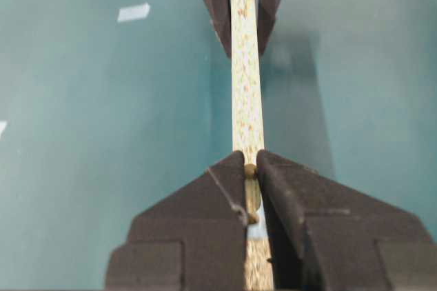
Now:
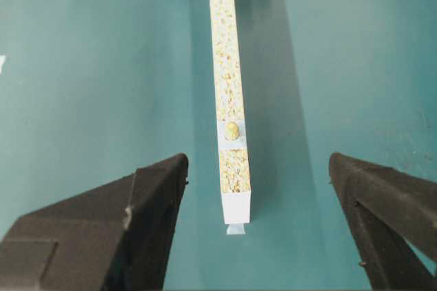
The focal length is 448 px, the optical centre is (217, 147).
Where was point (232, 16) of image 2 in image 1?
[256, 83]
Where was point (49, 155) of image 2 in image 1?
[35, 235]
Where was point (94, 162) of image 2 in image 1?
[85, 246]
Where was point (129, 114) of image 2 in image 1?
[132, 191]
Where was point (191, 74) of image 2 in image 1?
[207, 150]
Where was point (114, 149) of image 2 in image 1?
[110, 233]
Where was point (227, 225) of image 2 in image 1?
out of view
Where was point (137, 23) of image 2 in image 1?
[153, 94]
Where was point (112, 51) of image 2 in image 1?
[122, 121]
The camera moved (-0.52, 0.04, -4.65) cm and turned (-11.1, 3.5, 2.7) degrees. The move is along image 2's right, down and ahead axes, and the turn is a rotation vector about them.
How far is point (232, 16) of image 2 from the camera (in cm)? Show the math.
In image 1: (256, 83)
Lens distortion: small
Without the rotation = (256, 83) rotated by (11.1, -3.5, -2.7) degrees = (224, -10)
Parallax in y = -10 − 16 = -26 px
Pixels from centre = -10 − 147 = -157 px
Depth = (focal length × move down − pixels from centre × move ahead) ÷ parallax = (448 × 0.04 − (-157) × (-4.65)) ÷ (-26) = (17.92 − 730.05) ÷ (-26) = -712.13 ÷ (-26) = 27.4 cm
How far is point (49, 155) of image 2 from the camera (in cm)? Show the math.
In image 1: (35, 235)
Lens distortion: small
Without the rotation = (35, 235) rotated by (11.1, -3.5, -2.7) degrees = (9, 157)
Parallax in x = 9 − 49 = -40 px
Pixels from centre = 9 − 217 = -208 px
Depth = (focal length × move right − pixels from centre × move ahead) ÷ parallax = (448 × (-0.52) − (-208) × (-4.65)) ÷ (-40) = (-232.96 − 967.2) ÷ (-40) = -1200.16 ÷ (-40) = 30.0 cm
